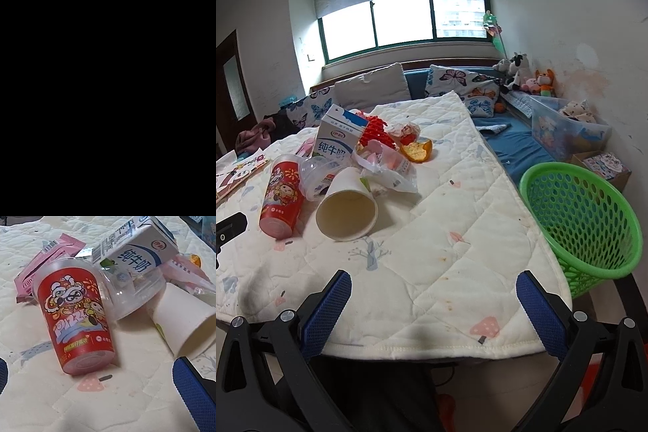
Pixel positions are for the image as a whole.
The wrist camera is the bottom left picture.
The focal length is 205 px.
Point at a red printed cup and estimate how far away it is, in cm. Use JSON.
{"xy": [77, 316], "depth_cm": 19.7}
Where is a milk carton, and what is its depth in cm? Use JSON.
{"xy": [137, 250], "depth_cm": 24.3}
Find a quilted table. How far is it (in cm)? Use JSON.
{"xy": [89, 424], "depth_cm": 17.3}
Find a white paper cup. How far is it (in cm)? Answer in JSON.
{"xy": [187, 320], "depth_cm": 19.0}
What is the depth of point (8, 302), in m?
0.32
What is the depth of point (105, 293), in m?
0.24
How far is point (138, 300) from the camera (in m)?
0.23
